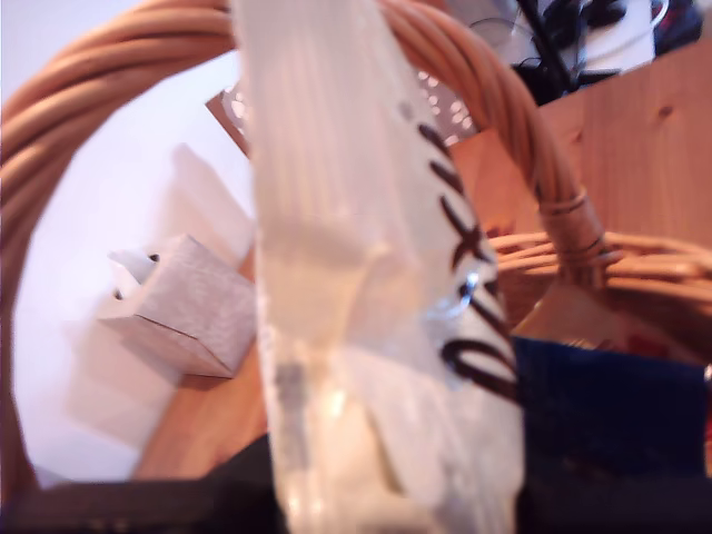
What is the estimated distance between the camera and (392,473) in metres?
0.058

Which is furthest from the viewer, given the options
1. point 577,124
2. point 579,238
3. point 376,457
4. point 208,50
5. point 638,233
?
point 577,124

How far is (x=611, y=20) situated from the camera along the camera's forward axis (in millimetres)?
1156

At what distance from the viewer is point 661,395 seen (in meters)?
0.124

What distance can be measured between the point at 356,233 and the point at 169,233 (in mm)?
611

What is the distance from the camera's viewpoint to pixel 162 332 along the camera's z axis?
48.2cm

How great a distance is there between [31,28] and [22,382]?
13.87 inches

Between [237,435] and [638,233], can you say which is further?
[237,435]

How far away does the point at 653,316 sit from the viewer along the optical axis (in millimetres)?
161

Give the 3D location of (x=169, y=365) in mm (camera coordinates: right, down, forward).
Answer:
(-228, 108, 593)

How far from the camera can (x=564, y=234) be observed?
0.529ft

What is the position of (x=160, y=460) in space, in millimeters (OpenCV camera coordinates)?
(-210, 193, 523)

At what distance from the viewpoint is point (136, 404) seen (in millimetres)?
568

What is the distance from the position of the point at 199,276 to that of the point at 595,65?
0.991m

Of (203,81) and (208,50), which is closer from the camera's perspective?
(208,50)

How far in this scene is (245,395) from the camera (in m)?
0.491

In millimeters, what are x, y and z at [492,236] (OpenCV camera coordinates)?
(101, -29, 394)

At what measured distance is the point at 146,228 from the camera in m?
0.609

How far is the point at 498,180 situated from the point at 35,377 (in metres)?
0.481

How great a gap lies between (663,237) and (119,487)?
317 mm

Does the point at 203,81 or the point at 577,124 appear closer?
the point at 577,124

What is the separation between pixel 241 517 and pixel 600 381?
0.109 meters

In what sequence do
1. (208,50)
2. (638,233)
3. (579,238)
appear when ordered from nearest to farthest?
1. (208,50)
2. (579,238)
3. (638,233)
